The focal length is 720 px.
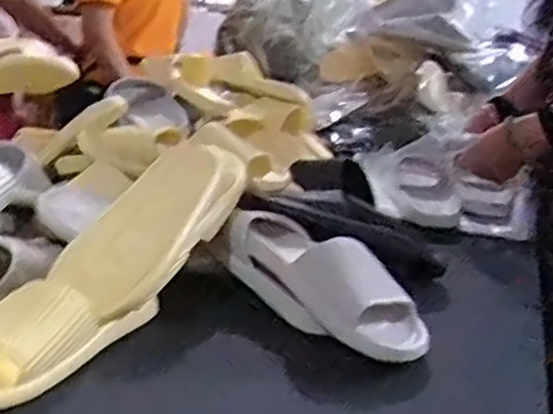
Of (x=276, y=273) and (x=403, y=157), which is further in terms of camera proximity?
(x=403, y=157)

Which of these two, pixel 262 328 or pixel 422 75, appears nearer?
pixel 262 328

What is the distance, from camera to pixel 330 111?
1.544 metres

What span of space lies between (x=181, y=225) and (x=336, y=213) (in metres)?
0.225

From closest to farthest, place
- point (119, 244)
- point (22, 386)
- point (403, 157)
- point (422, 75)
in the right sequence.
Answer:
point (22, 386), point (119, 244), point (403, 157), point (422, 75)

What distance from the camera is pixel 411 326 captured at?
71.5cm

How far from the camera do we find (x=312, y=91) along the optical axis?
1.969m

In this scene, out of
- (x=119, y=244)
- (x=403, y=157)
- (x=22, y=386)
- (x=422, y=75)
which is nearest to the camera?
(x=22, y=386)

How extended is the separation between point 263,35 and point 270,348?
1464 mm

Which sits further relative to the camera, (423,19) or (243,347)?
(423,19)

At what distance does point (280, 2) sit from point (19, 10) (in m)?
0.710

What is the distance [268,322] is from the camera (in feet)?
2.478

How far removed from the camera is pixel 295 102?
137.7cm

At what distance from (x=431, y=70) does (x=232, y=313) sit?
102.9cm

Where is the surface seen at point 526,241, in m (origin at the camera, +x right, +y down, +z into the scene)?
(0.414, 0.058, 1.192)

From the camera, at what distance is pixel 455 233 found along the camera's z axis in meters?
1.114

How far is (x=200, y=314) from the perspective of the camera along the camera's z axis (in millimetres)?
759

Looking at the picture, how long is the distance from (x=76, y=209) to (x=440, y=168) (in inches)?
25.75

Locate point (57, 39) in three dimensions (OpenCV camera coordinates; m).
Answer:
(-0.532, -0.406, 1.738)

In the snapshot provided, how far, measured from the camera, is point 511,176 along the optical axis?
117.8cm

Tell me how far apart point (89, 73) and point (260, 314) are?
3.776ft

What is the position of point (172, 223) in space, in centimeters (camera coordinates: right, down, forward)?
(-10.7, 1.7, 73.7)

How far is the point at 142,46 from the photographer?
5.532 ft
